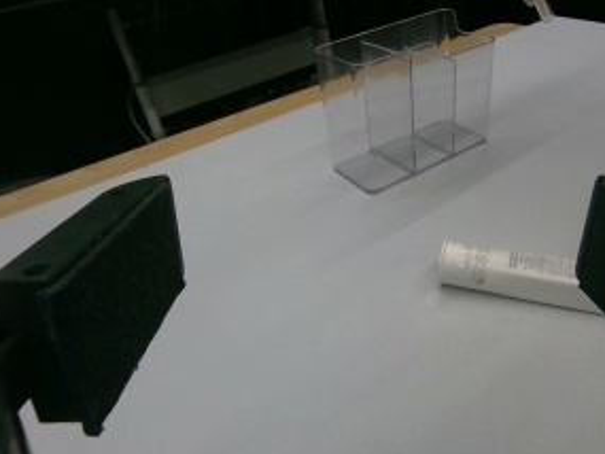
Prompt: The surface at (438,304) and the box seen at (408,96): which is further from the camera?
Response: The box seen at (408,96)

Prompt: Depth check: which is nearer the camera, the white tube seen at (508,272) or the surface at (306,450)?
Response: The surface at (306,450)

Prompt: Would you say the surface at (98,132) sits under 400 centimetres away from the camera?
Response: Yes

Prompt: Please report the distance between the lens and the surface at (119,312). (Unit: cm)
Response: Around 7.7 centimetres

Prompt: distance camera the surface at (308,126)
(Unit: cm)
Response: Around 47.6 centimetres

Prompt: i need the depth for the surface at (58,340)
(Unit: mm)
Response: Around 65 millimetres

